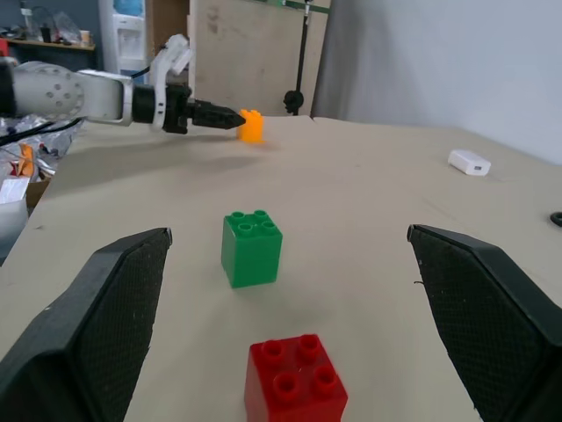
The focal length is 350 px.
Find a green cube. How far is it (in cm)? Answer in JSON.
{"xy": [252, 239], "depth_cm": 21.9}
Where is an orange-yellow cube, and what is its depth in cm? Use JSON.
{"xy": [250, 132], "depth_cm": 51.3}
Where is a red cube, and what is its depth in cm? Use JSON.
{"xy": [293, 384], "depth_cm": 12.9}
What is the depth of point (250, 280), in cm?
23.3
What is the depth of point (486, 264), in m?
0.07
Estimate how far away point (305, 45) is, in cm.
108.8
